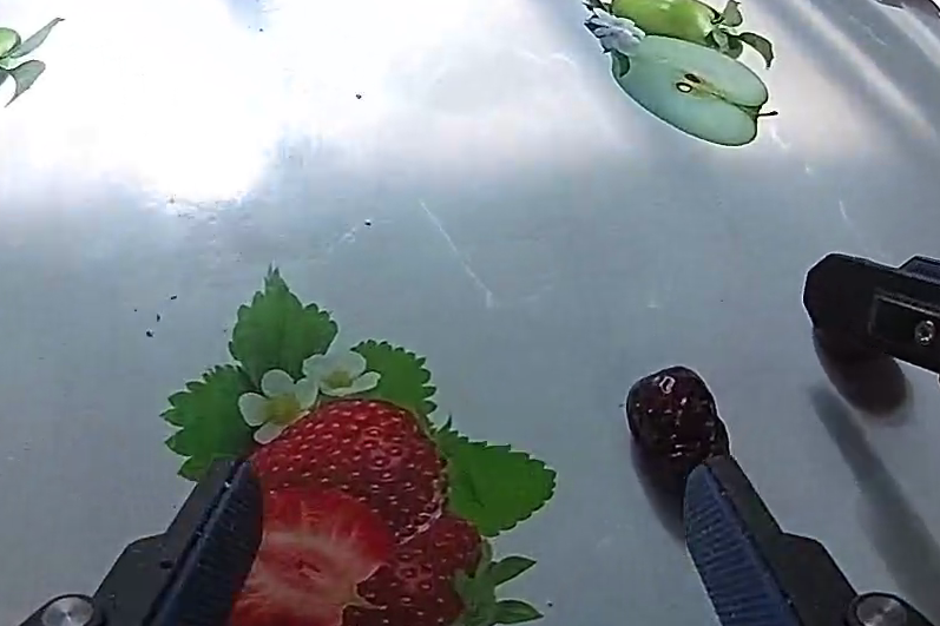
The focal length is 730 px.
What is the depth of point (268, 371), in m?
0.152
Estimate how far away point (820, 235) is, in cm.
19.8
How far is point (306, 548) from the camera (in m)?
0.130
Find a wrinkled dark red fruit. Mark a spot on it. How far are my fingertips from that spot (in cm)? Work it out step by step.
Where the fingertips would meet: at (473, 462), depth ≈ 13.1 cm
Wrinkled dark red fruit: at (677, 428), depth ≈ 14.1 cm
Ahead = object depth - fingertip depth = 14.1 - 13.1 = 1.0 cm
Right of the fingertips ≈ 4.1 cm
Down from the fingertips ≈ -0.3 cm
Total distance = sqrt(ahead^2 + right^2 + down^2) = sqrt(1.0^2 + 4.1^2 + (-0.3)^2) = 4.2 cm
